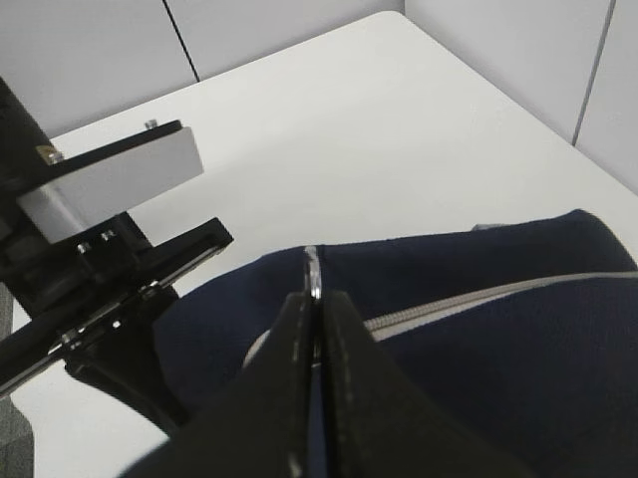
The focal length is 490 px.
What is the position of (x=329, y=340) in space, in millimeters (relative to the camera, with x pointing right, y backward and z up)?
(2, -93, -23)

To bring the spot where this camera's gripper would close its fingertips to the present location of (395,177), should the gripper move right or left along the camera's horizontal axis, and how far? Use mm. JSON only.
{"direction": "right", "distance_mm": 87}

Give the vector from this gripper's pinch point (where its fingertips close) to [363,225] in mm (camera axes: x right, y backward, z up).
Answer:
(47, -408, 21)

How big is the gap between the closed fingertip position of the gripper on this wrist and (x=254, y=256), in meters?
0.414

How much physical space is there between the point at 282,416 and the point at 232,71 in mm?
795

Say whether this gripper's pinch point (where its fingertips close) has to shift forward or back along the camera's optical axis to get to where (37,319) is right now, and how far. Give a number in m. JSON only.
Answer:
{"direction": "forward", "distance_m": 0.108}

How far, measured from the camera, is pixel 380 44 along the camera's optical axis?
0.775 meters

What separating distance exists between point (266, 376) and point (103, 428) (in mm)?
419

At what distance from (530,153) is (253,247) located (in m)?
0.328

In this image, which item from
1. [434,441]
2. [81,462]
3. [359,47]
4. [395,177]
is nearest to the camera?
[434,441]

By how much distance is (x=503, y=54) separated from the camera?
0.606 meters

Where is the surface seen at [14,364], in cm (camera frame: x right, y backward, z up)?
(-14.0, -22.4, -6.6)

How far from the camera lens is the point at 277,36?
79.3cm

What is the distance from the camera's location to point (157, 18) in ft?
2.268

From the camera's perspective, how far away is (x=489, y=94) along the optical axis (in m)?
0.641

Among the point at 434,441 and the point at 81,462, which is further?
the point at 81,462

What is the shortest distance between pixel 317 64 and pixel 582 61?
394 millimetres

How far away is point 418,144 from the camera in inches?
23.67

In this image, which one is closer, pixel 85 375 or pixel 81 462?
pixel 85 375

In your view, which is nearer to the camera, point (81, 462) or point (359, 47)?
point (81, 462)

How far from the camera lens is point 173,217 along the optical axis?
1.950 ft

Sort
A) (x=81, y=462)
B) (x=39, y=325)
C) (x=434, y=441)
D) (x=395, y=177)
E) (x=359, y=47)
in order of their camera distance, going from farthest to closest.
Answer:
1. (x=359, y=47)
2. (x=395, y=177)
3. (x=81, y=462)
4. (x=39, y=325)
5. (x=434, y=441)

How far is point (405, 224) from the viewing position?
1.706 feet

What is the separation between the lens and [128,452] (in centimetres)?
40.8

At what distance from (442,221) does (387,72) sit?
11.85 inches

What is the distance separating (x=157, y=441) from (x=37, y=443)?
0.111 m

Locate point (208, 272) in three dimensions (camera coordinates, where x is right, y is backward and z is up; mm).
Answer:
(-121, -527, -55)
